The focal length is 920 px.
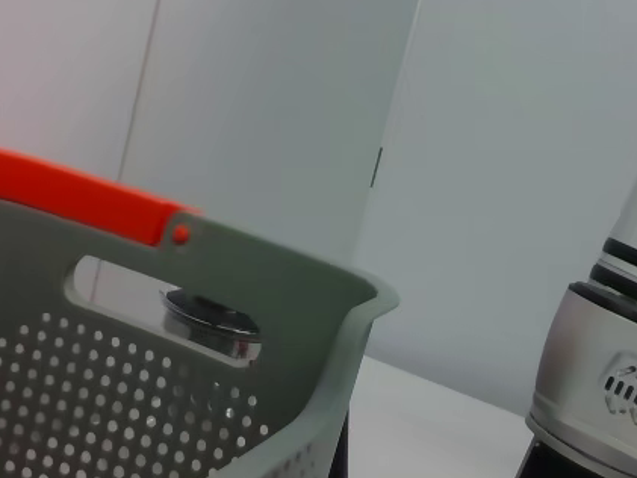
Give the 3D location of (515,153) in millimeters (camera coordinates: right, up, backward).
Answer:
(190, 83, -880)

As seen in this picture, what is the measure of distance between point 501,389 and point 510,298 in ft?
0.297

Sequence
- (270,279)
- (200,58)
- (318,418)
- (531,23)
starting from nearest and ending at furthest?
(318,418) → (270,279) → (200,58) → (531,23)

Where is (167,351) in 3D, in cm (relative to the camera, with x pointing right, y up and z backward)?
(-7.2, -5.4, -45.2)

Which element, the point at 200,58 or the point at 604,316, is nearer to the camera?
the point at 604,316

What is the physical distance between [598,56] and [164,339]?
0.561m

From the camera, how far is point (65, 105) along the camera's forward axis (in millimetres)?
531

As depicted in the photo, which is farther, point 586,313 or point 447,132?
point 447,132

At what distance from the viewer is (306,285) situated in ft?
1.374

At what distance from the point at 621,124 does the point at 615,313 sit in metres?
0.522

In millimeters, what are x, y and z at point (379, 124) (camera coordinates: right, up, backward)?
(60, 114, -909)

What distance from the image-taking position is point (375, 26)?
837mm

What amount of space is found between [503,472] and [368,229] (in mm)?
302

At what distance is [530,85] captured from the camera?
86.9 cm

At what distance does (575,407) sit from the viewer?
377 millimetres

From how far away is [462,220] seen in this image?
0.904 m

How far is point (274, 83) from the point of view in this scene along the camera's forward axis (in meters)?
0.716

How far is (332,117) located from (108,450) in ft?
1.402

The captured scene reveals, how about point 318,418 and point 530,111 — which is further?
point 530,111

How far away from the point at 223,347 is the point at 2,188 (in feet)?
0.500

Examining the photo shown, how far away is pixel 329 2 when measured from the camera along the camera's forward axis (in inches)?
29.52

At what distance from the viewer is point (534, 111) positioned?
2.854 ft

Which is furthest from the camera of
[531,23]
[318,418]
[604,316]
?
[531,23]
